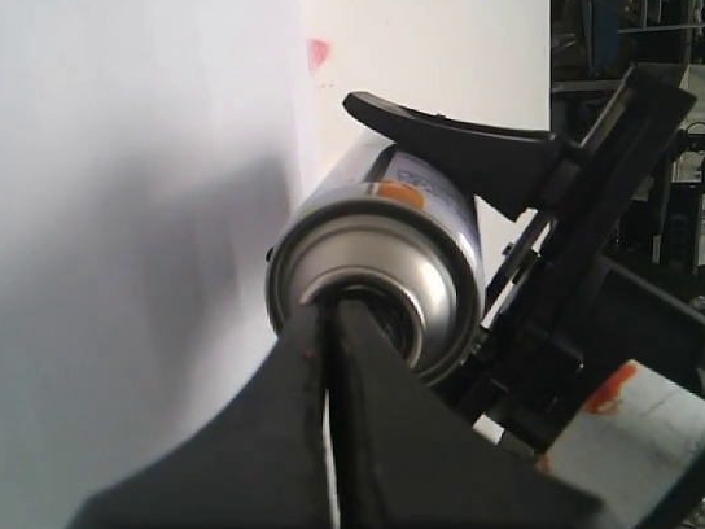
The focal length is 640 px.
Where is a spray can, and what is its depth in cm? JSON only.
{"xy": [385, 234], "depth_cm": 14.5}
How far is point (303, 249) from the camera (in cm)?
14.9
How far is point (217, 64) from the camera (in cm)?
25.9
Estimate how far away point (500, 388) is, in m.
0.19
